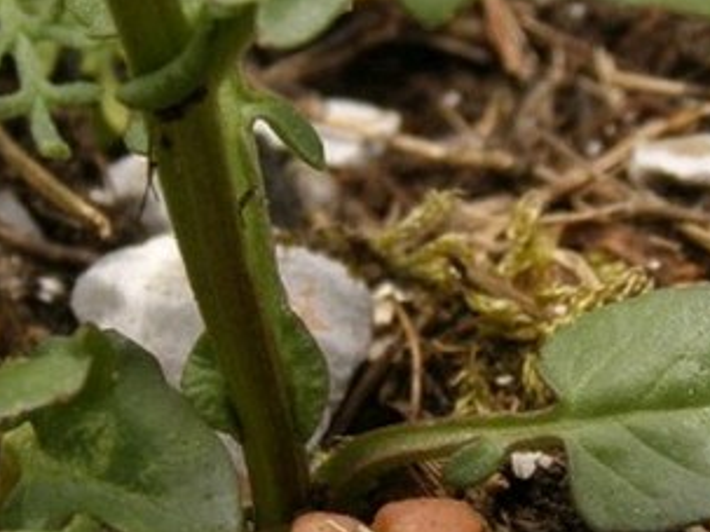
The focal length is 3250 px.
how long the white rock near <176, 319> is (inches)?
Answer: Approx. 1.2in
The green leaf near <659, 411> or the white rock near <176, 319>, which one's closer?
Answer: The green leaf
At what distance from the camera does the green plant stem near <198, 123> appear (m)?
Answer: Approx. 0.259m
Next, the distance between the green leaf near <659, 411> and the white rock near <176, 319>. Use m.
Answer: Approx. 0.060m
